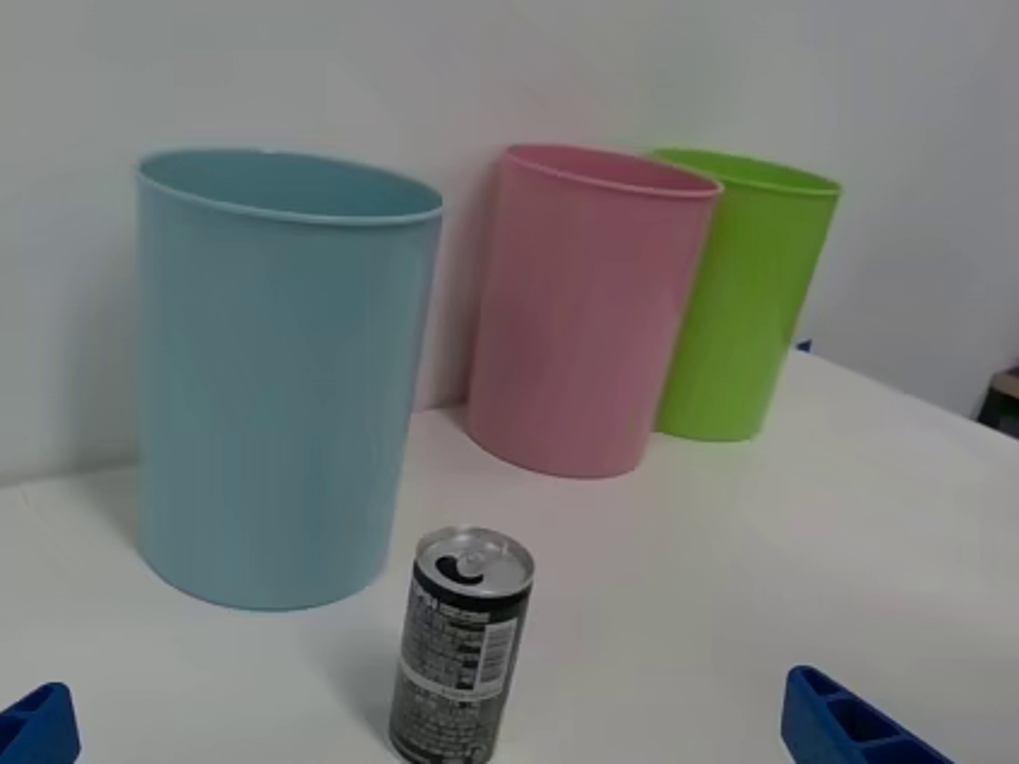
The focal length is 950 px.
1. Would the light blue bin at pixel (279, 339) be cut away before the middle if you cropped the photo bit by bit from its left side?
Yes.
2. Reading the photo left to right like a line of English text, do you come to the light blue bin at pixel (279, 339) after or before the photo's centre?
Before.
